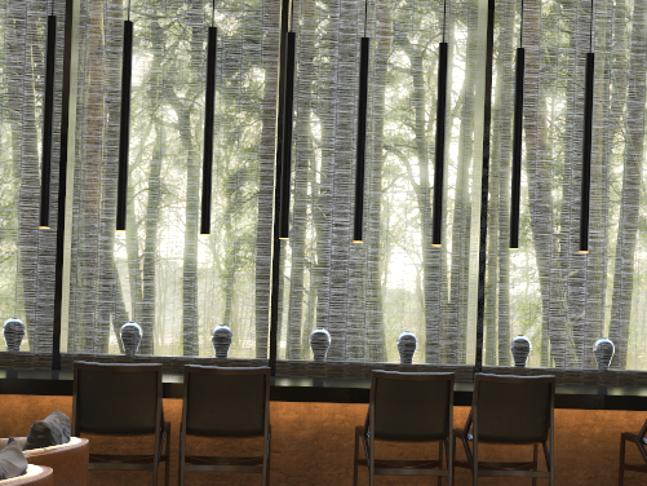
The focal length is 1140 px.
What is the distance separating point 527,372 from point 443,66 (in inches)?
97.8

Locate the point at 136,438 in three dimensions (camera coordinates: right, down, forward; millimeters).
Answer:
(-1118, 1173, 6858)

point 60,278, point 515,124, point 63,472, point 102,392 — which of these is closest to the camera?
point 63,472

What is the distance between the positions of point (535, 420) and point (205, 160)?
251cm

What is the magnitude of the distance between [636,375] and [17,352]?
4.49 m

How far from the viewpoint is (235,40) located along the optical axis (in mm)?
8338

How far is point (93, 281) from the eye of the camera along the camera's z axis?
815 centimetres

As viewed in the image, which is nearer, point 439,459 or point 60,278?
point 439,459

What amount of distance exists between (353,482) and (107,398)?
1527mm

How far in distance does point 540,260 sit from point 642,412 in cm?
1466

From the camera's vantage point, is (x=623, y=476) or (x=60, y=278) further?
(x=60, y=278)

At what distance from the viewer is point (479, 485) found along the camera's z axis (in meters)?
6.99

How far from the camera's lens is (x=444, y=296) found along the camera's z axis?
21.4 metres

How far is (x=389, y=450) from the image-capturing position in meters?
6.97

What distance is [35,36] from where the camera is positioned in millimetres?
8233

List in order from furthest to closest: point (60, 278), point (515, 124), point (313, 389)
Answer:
point (60, 278), point (515, 124), point (313, 389)

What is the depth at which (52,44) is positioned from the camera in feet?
22.9

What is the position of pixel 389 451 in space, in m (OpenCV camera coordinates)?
(0.41, 1.28, 6.96)

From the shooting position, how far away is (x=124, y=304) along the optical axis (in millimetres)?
20945

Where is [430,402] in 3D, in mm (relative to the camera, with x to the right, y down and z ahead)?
(591, 880, 6243)

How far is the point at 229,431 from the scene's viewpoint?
618cm

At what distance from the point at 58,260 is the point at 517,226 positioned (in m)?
3.20
